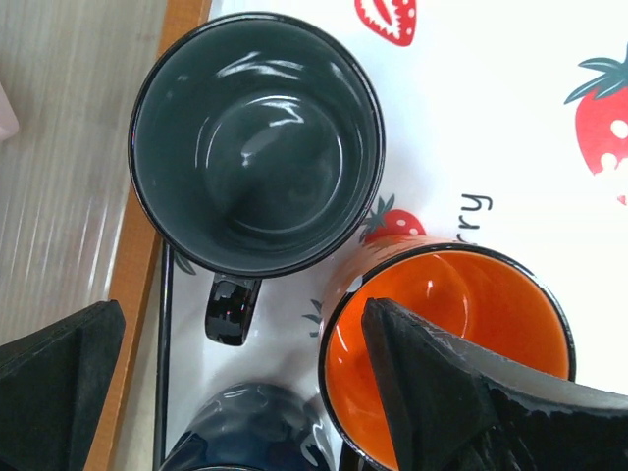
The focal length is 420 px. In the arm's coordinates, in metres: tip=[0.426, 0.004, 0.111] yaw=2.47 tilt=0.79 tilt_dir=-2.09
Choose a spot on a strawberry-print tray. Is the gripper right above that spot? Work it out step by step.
Strawberry-print tray: at (527, 90)
Spot straight below the gripper: (252, 302)
Gap right in the image ~ 0.129 m
Gap up in the image ~ 0.098 m
Image right, in the arm's axes = (cos(yaw), sin(yaw)) = (cos(2.47), sin(2.47)) = (-0.783, 0.622)
Image up, in the arm's axes = (-sin(yaw), cos(yaw)) = (-0.622, -0.783)
Move = gap right * image right + gap up * image up = 0.129 * (-0.783, 0.622) + 0.098 * (-0.622, -0.783) = (-0.162, 0.004) m
New position = tip + move = (0.426, 0.004) + (-0.162, 0.004) = (0.264, 0.008) m
Distance to move = sqrt((-0.162)**2 + 0.004**2) = 0.162 m
Lined up (within 0.02 m)? 0.162 >= 0.02, so no
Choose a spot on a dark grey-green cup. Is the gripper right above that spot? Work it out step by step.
Dark grey-green cup: at (258, 125)
Spot straight below the gripper: (252, 302)
Gap right in the image ~ -0.008 m
Gap up in the image ~ 0.082 m
Image right, in the arm's axes = (cos(yaw), sin(yaw)) = (cos(2.47), sin(2.47)) = (-0.783, 0.622)
Image up, in the arm's axes = (-sin(yaw), cos(yaw)) = (-0.622, -0.783)
Move = gap right * image right + gap up * image up = -0.008 * (-0.783, 0.622) + 0.082 * (-0.622, -0.783) = (-0.045, -0.069) m
New position = tip + move = (0.426, 0.004) + (-0.045, -0.069) = (0.381, -0.065) m
Distance to move = sqrt((-0.045)**2 + (-0.069)**2) = 0.082 m
Lined up (within 0.02 m)? 0.082 >= 0.02, so no
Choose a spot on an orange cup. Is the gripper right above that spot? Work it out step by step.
Orange cup: at (451, 280)
Spot straight below the gripper: (252, 302)
Gap right in the image ~ 0.089 m
Gap up in the image ~ 0.002 m
Image right, in the arm's axes = (cos(yaw), sin(yaw)) = (cos(2.47), sin(2.47)) = (-0.783, 0.622)
Image up, in the arm's axes = (-sin(yaw), cos(yaw)) = (-0.622, -0.783)
Move = gap right * image right + gap up * image up = 0.089 * (-0.783, 0.622) + 0.002 * (-0.622, -0.783) = (-0.071, 0.054) m
New position = tip + move = (0.426, 0.004) + (-0.071, 0.054) = (0.355, 0.058) m
Distance to move = sqrt((-0.071)**2 + 0.054**2) = 0.089 m
Lined up (within 0.02 m)? 0.089 >= 0.02, so no
